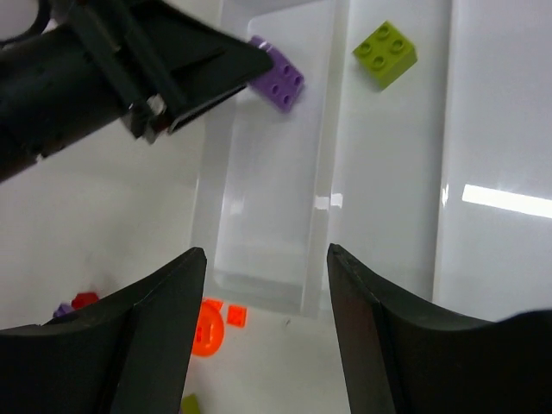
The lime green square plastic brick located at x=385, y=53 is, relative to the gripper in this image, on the right.
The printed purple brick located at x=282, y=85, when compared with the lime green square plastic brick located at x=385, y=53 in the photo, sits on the left.
